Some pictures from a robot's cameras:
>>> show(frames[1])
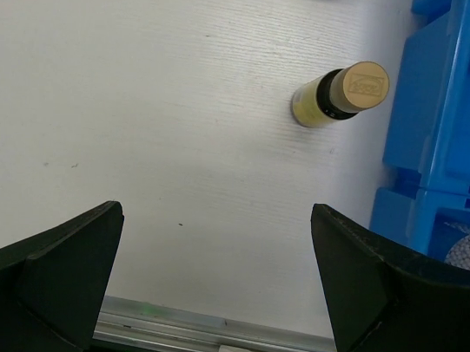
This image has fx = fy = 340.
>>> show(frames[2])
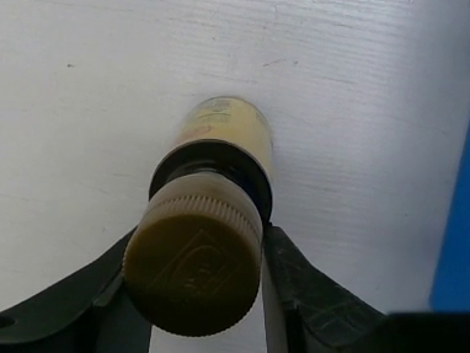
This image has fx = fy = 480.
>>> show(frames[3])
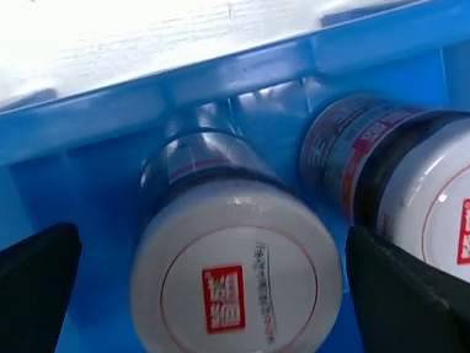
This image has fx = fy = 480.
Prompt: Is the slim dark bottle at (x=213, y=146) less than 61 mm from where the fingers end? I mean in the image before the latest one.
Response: Yes.

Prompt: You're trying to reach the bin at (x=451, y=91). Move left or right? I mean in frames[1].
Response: right

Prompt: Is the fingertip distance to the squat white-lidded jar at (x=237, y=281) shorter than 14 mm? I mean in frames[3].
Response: No.

